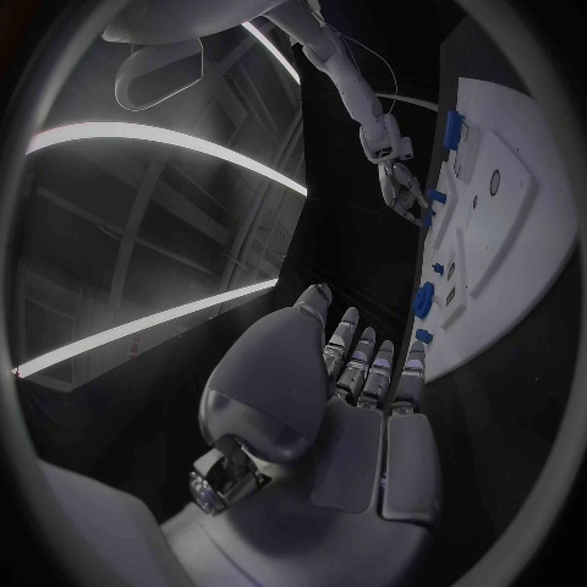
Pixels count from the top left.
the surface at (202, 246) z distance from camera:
2.12 meters.
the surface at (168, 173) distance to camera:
1.43 meters.
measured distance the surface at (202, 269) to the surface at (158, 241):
0.74 meters.
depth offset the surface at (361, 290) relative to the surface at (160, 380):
0.68 meters.
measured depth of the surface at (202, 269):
2.23 meters.
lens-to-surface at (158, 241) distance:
1.60 meters.
